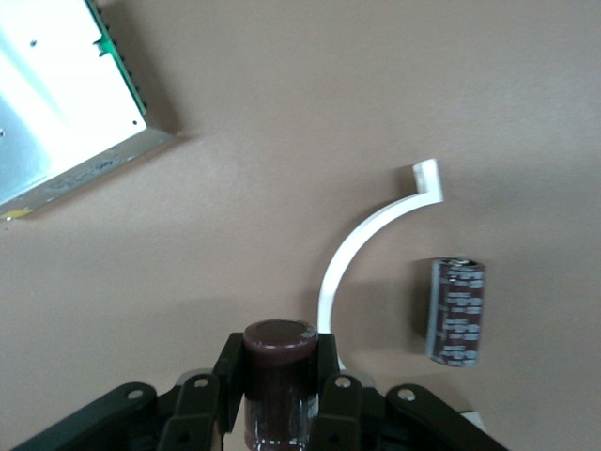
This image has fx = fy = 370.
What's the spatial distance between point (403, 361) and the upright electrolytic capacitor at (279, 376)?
That's roughly 14.2 centimeters.
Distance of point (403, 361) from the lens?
The camera is 24.6 centimeters from point (403, 361).
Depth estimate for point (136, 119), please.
19.9 centimeters.
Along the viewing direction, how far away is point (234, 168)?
About 23.6 centimeters.
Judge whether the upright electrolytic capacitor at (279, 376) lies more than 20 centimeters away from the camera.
nope
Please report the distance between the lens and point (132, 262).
I'd say 24.8 centimeters.
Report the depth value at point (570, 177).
I'd say 22.6 centimeters.
